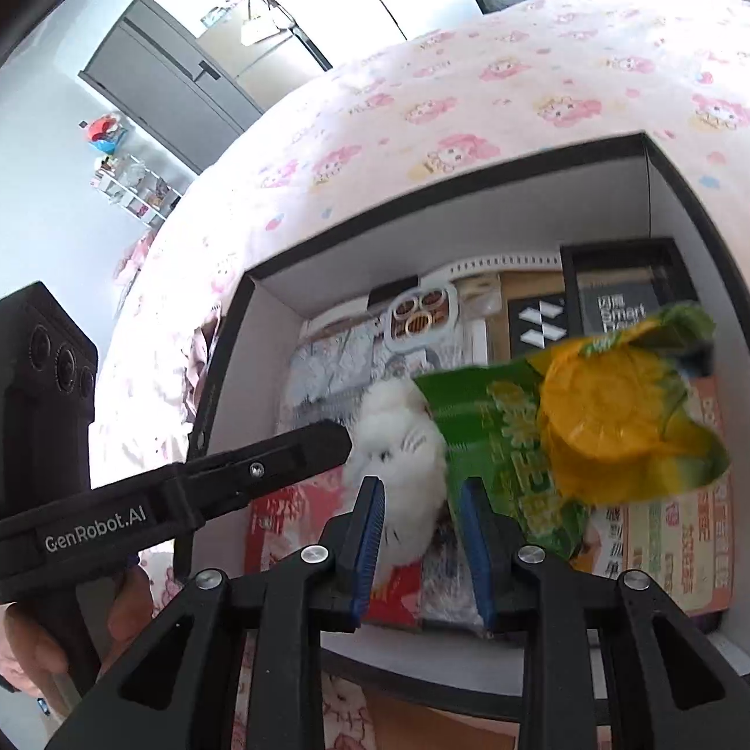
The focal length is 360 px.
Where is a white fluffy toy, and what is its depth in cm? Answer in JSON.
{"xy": [398, 446], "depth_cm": 15.6}
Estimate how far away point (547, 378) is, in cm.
11.9
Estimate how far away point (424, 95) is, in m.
0.425
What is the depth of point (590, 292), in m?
0.176
